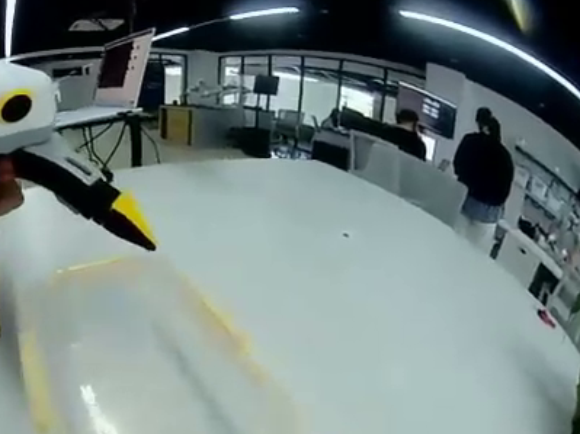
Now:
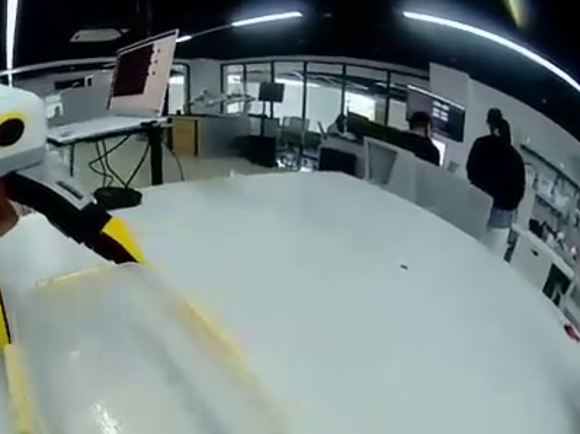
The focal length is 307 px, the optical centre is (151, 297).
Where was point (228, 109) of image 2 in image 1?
[224, 100]
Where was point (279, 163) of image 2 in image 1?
[273, 155]
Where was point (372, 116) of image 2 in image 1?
[370, 113]
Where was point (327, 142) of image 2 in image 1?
[320, 136]
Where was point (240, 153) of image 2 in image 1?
[234, 144]
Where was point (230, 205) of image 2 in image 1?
[191, 183]
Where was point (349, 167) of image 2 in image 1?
[340, 160]
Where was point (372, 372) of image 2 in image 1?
[281, 307]
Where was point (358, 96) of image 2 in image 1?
[356, 92]
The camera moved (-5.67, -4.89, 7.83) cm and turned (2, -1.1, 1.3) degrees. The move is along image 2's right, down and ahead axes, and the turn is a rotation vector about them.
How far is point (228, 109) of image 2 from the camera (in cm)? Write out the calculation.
Match in image 1: (224, 100)
Lens distortion: too large to triangulate
Depth by eye ≈ 468.9 cm
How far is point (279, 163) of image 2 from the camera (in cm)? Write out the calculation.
Match in image 1: (273, 155)
Lens distortion: too large to triangulate
Depth by eye ≈ 442.9 cm
